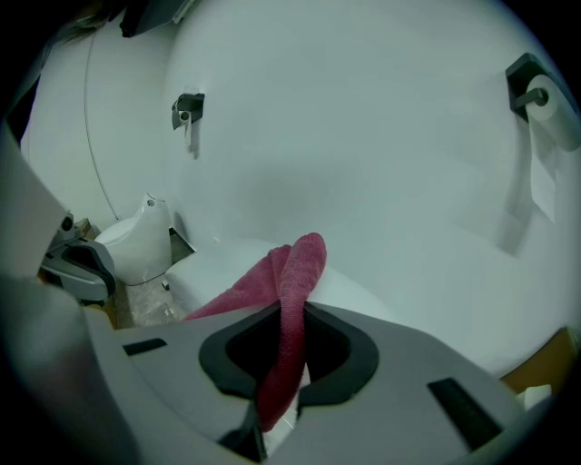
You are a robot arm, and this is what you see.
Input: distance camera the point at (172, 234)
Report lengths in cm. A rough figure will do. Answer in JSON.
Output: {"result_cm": 134}
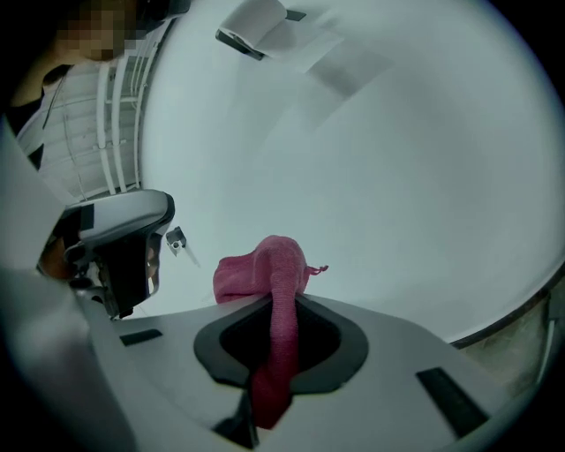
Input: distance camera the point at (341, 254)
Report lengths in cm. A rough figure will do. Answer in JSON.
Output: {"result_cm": 26}
